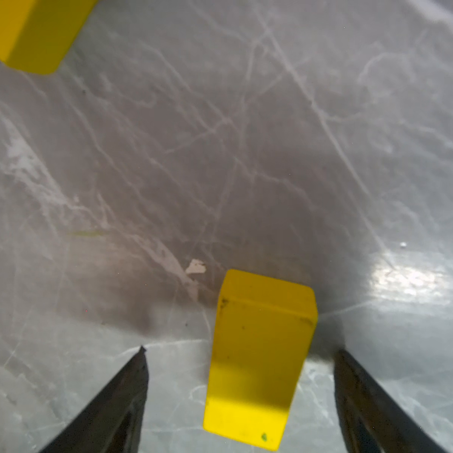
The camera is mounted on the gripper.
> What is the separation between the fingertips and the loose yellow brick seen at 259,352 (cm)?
approx 1.8 cm
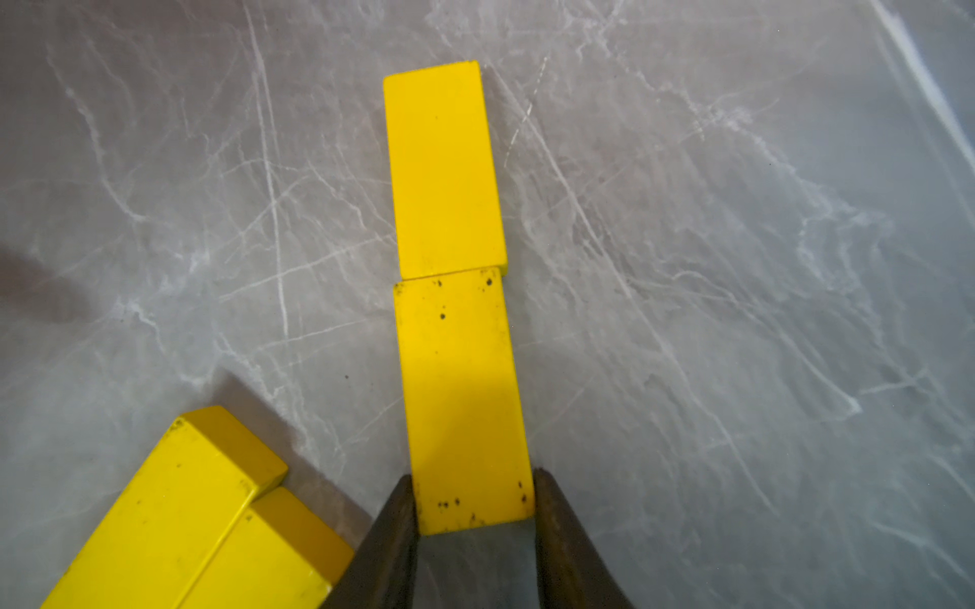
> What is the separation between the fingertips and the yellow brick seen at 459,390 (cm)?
approx 2.8 cm
